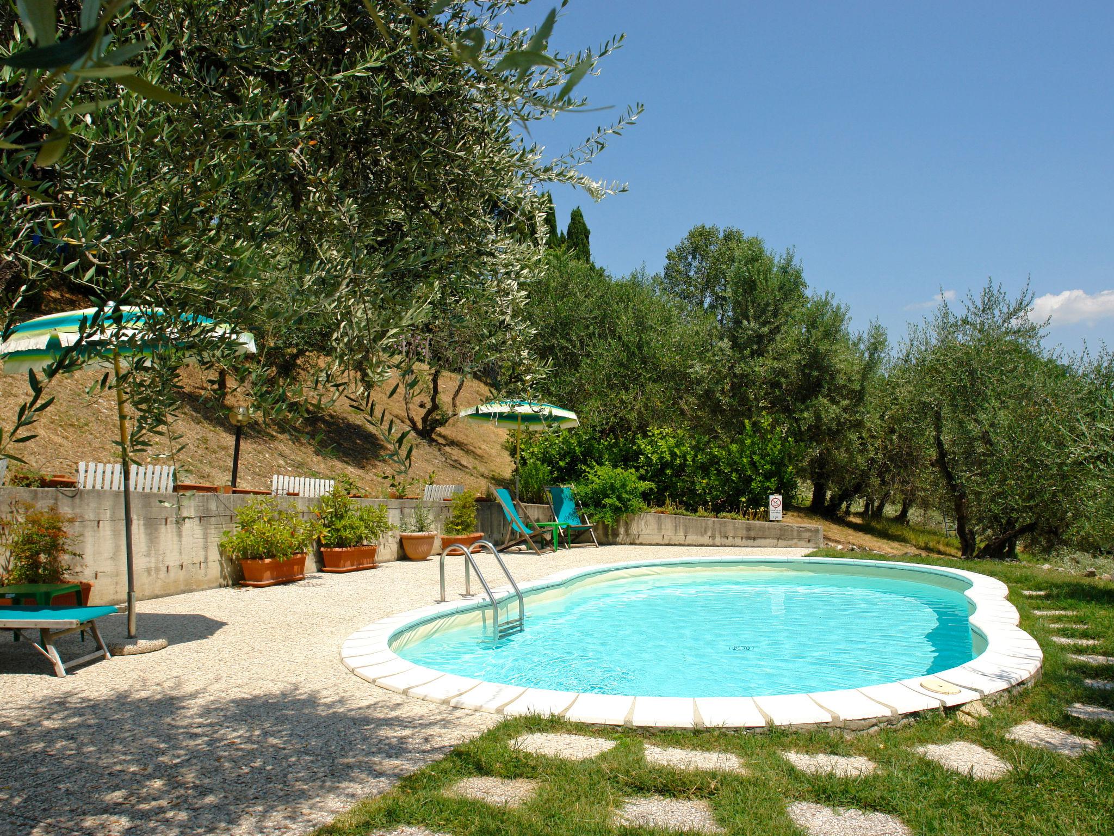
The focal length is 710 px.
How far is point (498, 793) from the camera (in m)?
2.869
